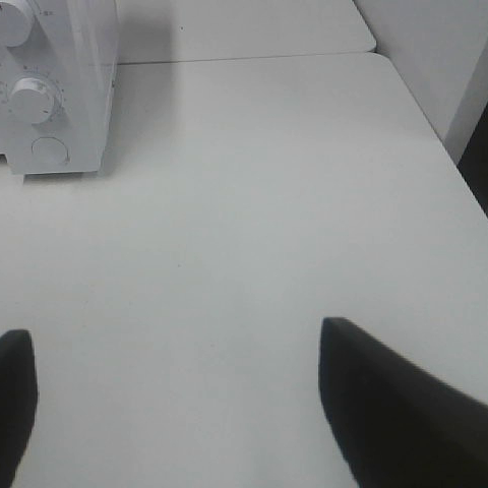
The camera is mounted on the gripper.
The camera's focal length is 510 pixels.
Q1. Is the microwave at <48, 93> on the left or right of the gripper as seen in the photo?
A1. Left

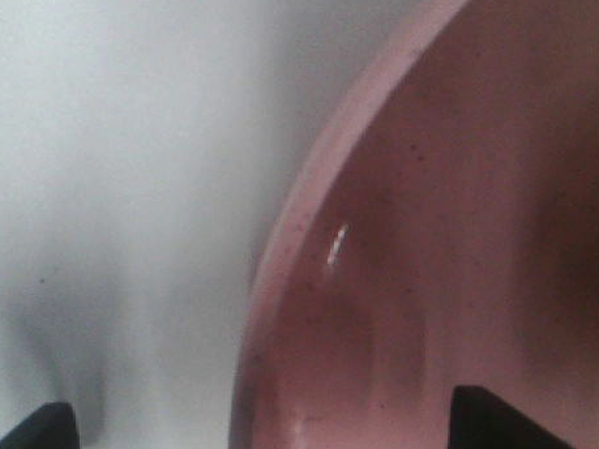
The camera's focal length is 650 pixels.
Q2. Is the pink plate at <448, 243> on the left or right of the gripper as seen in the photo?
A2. Right

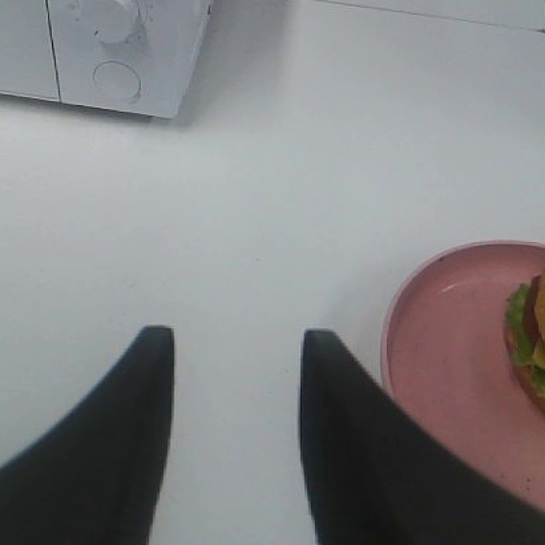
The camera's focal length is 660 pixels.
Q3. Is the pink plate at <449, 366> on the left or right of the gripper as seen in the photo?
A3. Right

